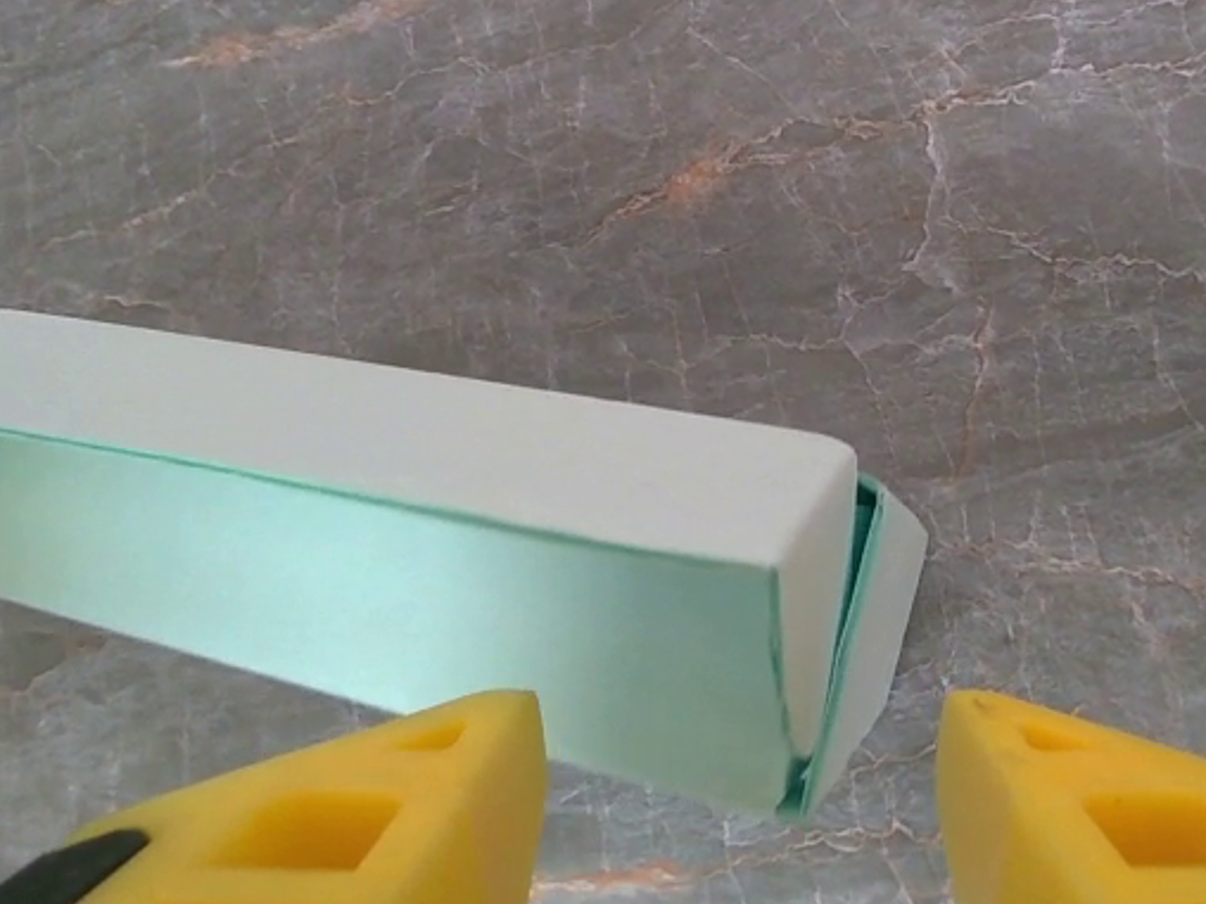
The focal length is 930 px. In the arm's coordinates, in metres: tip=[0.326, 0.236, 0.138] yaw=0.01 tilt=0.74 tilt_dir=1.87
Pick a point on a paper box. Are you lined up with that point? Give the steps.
Paper box: pixel (378, 535)
Where the gripper would land, going straight down: (773, 719)
Offset right in the picture ≈ -0.049 m
Offset up in the picture ≈ 0.021 m
Picture right, in the arm's axes = (cos(yaw), sin(yaw)) = (cos(0.01), sin(0.01)) = (1.000, 0.010)
Picture up, in the arm's axes = (-sin(yaw), cos(yaw)) = (-0.010, 1.000)
Move = offset right · picture right + offset up · picture up = -0.049 · (1.000, 0.010) + 0.021 · (-0.010, 1.000) = (-0.049, 0.021) m
New position = tip + move = (0.326, 0.236) + (-0.049, 0.021) = (0.277, 0.257) m
Distance to move = √((-0.049)² + 0.021²) = 0.053 m
Lined up (within 0.02 m)? 0.053 ≥ 0.02, so no
